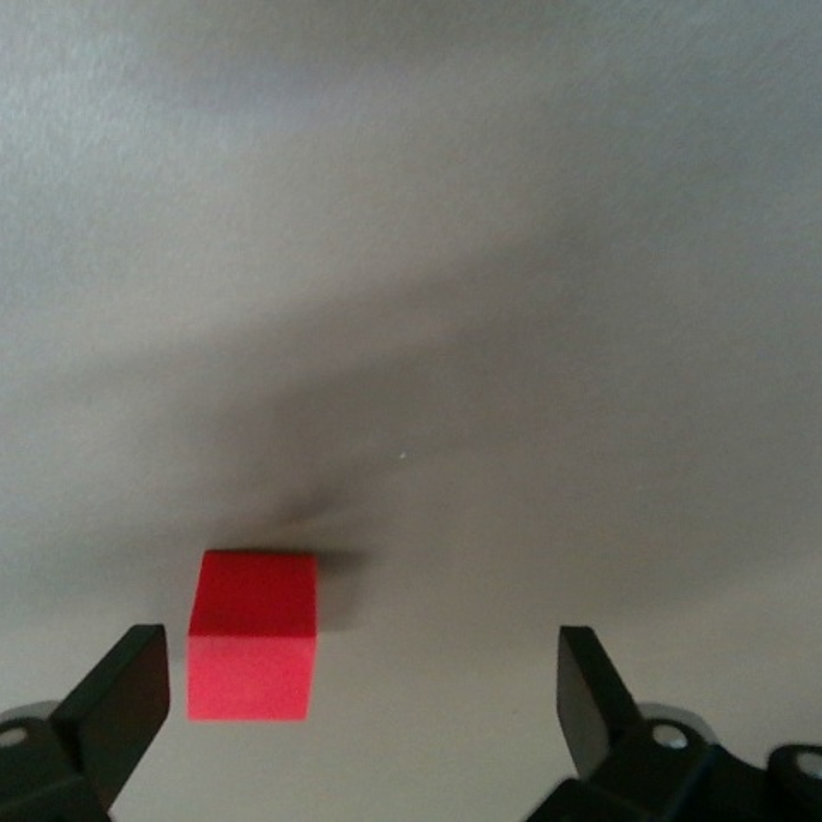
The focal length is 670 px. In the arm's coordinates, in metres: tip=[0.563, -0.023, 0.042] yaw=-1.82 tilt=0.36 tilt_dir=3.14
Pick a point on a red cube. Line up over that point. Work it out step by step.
Red cube: pixel (254, 615)
Spot straight below the gripper: (357, 550)
Error right in the picture ≈ -0.029 m
Error up in the picture ≈ -0.002 m
Picture right, in the arm's axes = (cos(yaw), sin(yaw)) = (cos(-1.82), sin(-1.82)) = (-0.247, -0.969)
Picture up, in the arm's axes = (-sin(yaw), cos(yaw)) = (0.969, -0.247)
Move = error right · picture right + error up · picture up = -0.029 · (-0.247, -0.969) + (-0.002) · (0.969, -0.247) = (0.005, 0.029) m
New position = tip + move = (0.563, -0.023) + (0.005, 0.029) = (0.568, 0.006) m
Distance to move = √(0.005² + 0.029²) = 0.029 m
Lined up already (within 0.02 m)? 0.029 ≥ 0.02, so no
